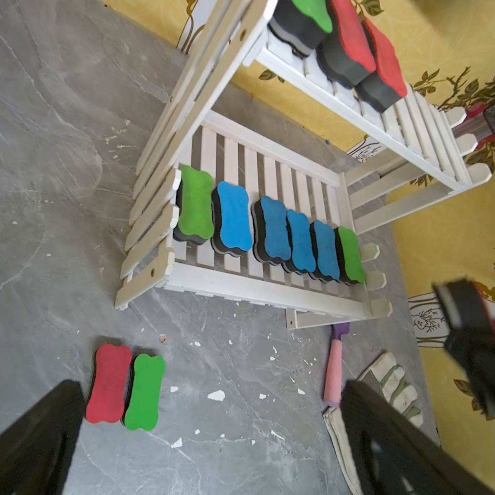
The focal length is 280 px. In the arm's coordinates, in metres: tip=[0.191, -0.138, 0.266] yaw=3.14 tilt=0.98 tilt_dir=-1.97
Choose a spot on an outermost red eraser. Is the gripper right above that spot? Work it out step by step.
Outermost red eraser: pixel (114, 356)
Spot straight below the gripper: (90, 377)
Error right in the image: about 0.020 m
Error up in the image: about 0.020 m
Image right, in the arm's axes = (cos(yaw), sin(yaw)) = (cos(3.14), sin(3.14)) = (-1.000, 0.002)
Image up, in the arm's axes = (-sin(yaw), cos(yaw)) = (-0.002, -1.000)
Move = error right * image right + error up * image up = 0.020 * (-1.000, 0.002) + 0.020 * (-0.002, -1.000) = (-0.020, -0.020) m
New position = tip + move = (0.191, -0.138) + (-0.020, -0.020) = (0.171, -0.158) m
Distance to move = sqrt((-0.020)^2 + (-0.020)^2) = 0.028 m
Lined up (within 0.02 m)? 0.028 >= 0.02, so no
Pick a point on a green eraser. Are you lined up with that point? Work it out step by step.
Green eraser: pixel (141, 415)
Spot straight below the gripper: (90, 377)
Error right in the image: about 0.057 m
Error up in the image: about -0.036 m
Image right, in the arm's axes = (cos(yaw), sin(yaw)) = (cos(3.14), sin(3.14)) = (-1.000, 0.002)
Image up, in the arm's axes = (-sin(yaw), cos(yaw)) = (-0.002, -1.000)
Move = error right * image right + error up * image up = 0.057 * (-1.000, 0.002) + (-0.036) * (-0.002, -1.000) = (-0.057, 0.036) m
New position = tip + move = (0.191, -0.138) + (-0.057, 0.036) = (0.134, -0.102) m
Distance to move = sqrt((-0.057)^2 + 0.036^2) = 0.067 m
Lined up (within 0.02 m)? 0.067 >= 0.02, so no
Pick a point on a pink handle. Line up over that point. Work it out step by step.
Pink handle: pixel (331, 397)
Spot straight below the gripper: (90, 377)
Error right in the image: about 0.369 m
Error up in the image: about -0.035 m
Image right, in the arm's axes = (cos(yaw), sin(yaw)) = (cos(3.14), sin(3.14)) = (-1.000, 0.002)
Image up, in the arm's axes = (-sin(yaw), cos(yaw)) = (-0.002, -1.000)
Move = error right * image right + error up * image up = 0.369 * (-1.000, 0.002) + (-0.035) * (-0.002, -1.000) = (-0.369, 0.036) m
New position = tip + move = (0.191, -0.138) + (-0.369, 0.036) = (-0.178, -0.102) m
Distance to move = sqrt((-0.369)^2 + 0.036^2) = 0.371 m
Lined up already (within 0.02 m)? 0.371 >= 0.02, so no
